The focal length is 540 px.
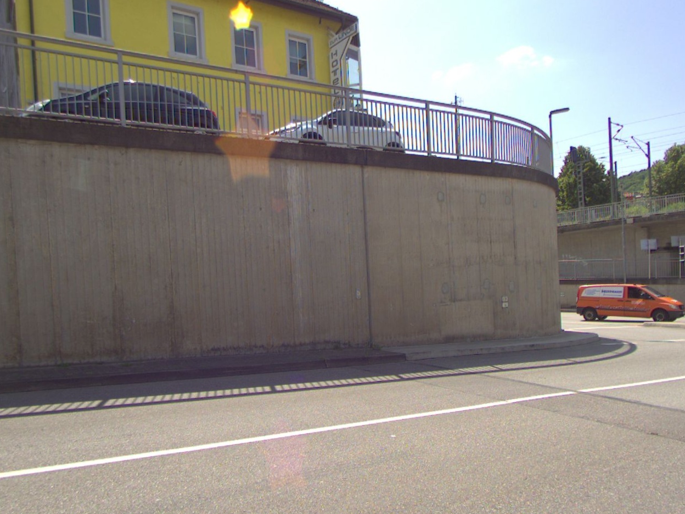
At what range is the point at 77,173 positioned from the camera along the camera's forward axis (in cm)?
852

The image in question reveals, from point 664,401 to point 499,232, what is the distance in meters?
8.01

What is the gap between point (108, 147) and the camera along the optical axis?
8.89 metres

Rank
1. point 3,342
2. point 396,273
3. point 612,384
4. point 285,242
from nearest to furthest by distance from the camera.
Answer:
point 3,342 → point 612,384 → point 285,242 → point 396,273

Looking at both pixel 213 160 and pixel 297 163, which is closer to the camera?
pixel 213 160

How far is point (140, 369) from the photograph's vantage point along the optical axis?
797 cm

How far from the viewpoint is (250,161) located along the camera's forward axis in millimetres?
10544

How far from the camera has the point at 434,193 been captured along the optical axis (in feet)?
44.4

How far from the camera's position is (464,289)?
14124mm

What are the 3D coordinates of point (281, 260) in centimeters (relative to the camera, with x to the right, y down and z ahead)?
(-124, 6, 1080)

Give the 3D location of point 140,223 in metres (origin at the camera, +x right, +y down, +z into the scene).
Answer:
(-3.51, -0.56, 9.12)

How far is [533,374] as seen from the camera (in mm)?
9358

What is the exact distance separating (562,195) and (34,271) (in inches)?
2998

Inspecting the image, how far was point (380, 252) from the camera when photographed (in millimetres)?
12383

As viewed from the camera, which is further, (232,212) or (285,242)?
(285,242)

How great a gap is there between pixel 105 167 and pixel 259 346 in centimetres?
422

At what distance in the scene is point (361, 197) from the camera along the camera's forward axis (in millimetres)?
12111

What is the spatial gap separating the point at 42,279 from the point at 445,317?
9.16 meters

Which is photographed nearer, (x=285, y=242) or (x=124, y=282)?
(x=124, y=282)

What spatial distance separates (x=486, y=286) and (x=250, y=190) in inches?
285

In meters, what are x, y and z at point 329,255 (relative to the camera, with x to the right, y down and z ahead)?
(-0.31, -0.02, 11.51)

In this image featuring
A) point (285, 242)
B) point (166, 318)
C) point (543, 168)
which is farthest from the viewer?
point (543, 168)

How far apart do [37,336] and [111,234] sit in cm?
197
